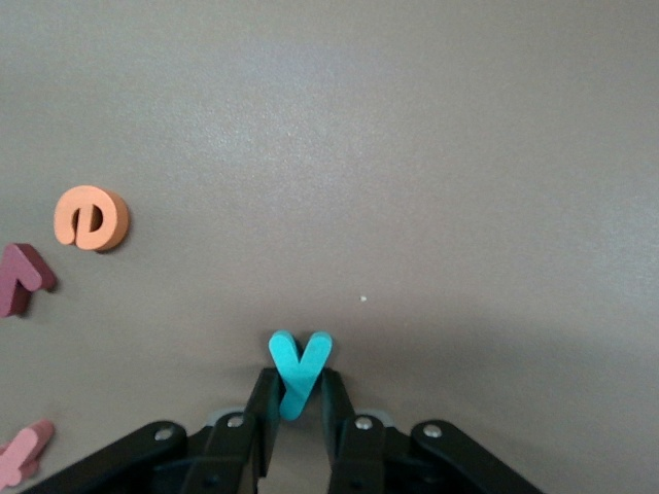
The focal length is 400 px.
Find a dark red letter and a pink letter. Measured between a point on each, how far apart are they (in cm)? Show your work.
Dark red letter: at (24, 278), depth ≈ 15.2 cm
Pink letter: at (24, 454), depth ≈ 15.4 cm
Difference in the image plane ≈ 6.9 cm
Depth difference = 15.4 - 15.2 = 0.2 cm
Distance = √(difference in the image plane² + depth difference²) = √(6.9² + 0.2²) = 6.9 cm
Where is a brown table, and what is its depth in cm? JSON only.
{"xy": [434, 154], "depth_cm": 15.3}
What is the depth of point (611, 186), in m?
0.150
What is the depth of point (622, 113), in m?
0.149
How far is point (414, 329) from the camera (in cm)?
15.4
